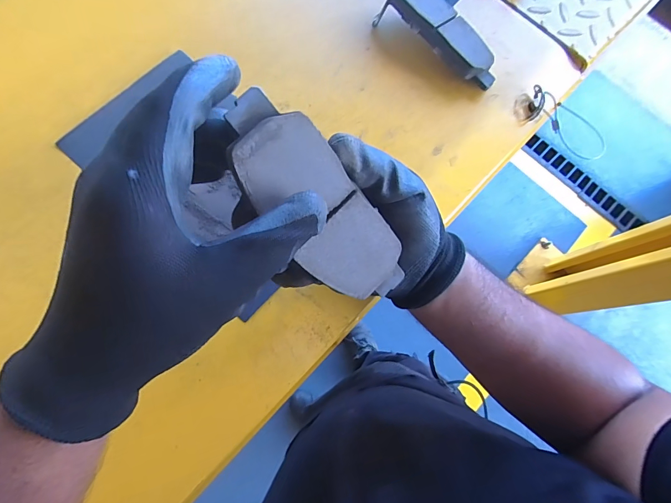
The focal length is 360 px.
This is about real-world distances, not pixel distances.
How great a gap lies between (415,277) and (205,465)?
20.6 cm

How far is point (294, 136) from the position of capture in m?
0.18

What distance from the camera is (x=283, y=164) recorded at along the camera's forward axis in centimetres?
18.4

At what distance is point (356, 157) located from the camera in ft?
0.65

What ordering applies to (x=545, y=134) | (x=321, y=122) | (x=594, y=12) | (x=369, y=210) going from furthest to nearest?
(x=545, y=134) → (x=594, y=12) → (x=321, y=122) → (x=369, y=210)

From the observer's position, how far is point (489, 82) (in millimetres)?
353

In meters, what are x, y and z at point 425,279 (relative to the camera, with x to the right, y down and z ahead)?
(0.065, 0.020, 0.263)

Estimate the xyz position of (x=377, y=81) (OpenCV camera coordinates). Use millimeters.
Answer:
(42, -168, 356)

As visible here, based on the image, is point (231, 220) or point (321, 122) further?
point (321, 122)

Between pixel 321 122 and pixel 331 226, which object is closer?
pixel 331 226

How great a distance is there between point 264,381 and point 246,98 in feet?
0.67

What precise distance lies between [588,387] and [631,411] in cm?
3.7

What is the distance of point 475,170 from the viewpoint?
13.37 inches

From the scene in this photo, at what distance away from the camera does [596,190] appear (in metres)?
1.65

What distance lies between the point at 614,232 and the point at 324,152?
1.90 metres

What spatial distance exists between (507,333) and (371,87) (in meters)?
0.26

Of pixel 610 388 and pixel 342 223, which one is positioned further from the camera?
pixel 610 388

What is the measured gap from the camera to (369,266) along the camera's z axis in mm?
223

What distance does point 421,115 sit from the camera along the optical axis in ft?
1.13

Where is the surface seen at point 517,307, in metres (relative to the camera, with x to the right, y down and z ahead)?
(0.142, 0.044, 0.282)

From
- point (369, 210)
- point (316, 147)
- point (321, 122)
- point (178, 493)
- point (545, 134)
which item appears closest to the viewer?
point (316, 147)

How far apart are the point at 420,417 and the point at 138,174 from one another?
12.80 inches

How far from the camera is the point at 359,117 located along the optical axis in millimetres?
342
